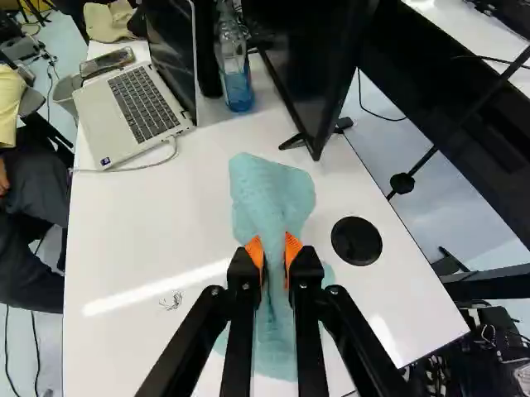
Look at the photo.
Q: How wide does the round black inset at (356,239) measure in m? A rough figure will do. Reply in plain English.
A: 0.09 metres
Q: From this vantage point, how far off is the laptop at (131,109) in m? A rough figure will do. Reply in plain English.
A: 0.48 metres, roughly.
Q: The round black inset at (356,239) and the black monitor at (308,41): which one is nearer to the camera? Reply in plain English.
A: The black monitor is closer to the camera.
